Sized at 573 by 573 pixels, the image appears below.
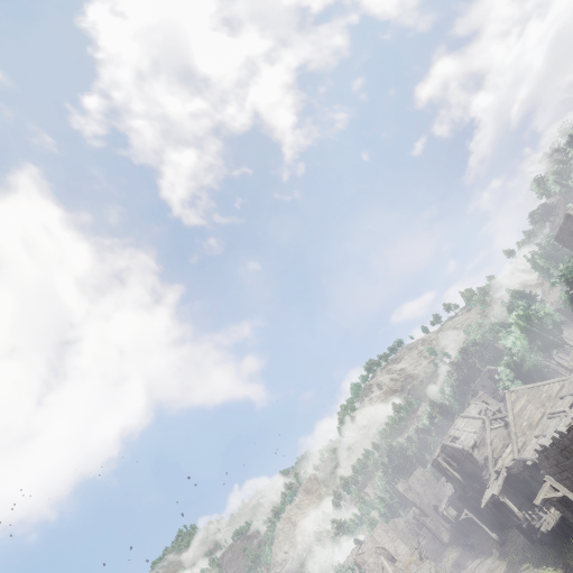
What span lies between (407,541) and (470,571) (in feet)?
83.2

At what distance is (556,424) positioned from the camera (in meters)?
26.1

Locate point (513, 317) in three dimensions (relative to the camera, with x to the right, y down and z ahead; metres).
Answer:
(27.11, 3.66, 41.62)

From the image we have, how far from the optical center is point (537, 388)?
29.6m

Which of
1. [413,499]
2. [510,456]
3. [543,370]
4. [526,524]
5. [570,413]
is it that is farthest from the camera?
[413,499]

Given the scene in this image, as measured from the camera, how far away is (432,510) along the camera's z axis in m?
69.9

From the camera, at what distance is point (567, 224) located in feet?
117

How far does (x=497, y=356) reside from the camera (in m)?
72.2

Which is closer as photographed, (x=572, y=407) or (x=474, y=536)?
(x=572, y=407)

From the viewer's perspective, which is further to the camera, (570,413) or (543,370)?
(543,370)

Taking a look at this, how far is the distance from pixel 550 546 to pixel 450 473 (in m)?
21.7

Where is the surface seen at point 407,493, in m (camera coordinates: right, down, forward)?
(26.30, 44.17, 77.18)

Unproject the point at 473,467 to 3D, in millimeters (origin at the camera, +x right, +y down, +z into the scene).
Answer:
(24047, 22867, 45427)

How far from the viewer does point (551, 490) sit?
2164 cm

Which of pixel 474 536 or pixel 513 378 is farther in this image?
pixel 474 536

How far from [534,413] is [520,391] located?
1.80 meters

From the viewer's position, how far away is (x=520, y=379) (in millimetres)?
40298

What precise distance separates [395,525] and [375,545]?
25.2 m

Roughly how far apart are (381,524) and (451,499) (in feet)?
51.8

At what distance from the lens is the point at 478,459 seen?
4235 cm

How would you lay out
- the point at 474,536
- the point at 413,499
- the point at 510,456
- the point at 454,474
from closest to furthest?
the point at 510,456 < the point at 454,474 < the point at 474,536 < the point at 413,499

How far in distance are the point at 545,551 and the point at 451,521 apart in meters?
38.1

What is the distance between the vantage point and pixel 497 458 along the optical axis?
127 ft
